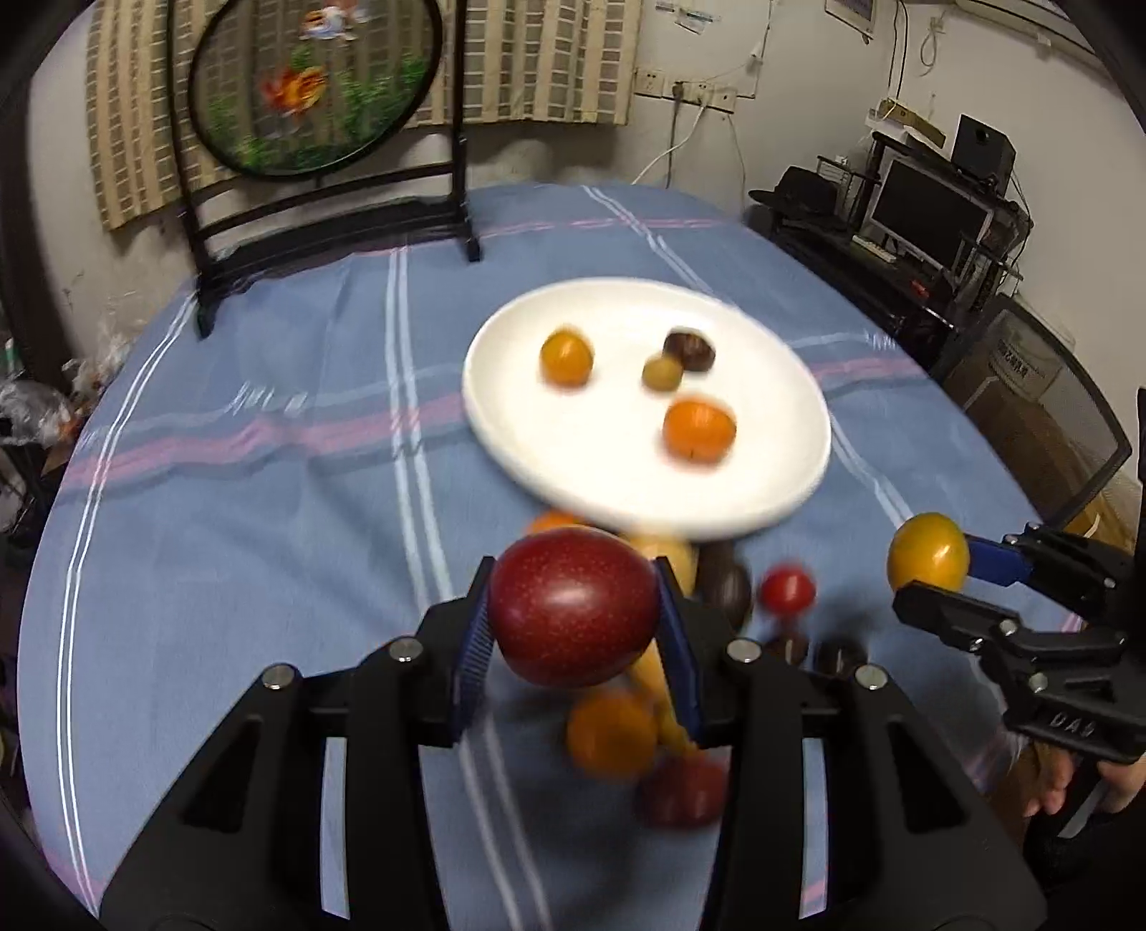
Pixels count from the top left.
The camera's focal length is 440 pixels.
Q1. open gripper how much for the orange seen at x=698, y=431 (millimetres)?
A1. roughly 44 millimetres

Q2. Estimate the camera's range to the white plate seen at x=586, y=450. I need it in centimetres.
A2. roughly 27 centimetres

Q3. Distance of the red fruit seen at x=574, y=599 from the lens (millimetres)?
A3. roughly 90 millimetres

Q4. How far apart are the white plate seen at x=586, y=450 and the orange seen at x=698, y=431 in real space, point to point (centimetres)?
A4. roughly 7 centimetres

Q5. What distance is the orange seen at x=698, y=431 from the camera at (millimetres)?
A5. roughly 247 millimetres

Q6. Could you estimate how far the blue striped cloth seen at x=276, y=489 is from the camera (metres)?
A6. roughly 0.23 metres

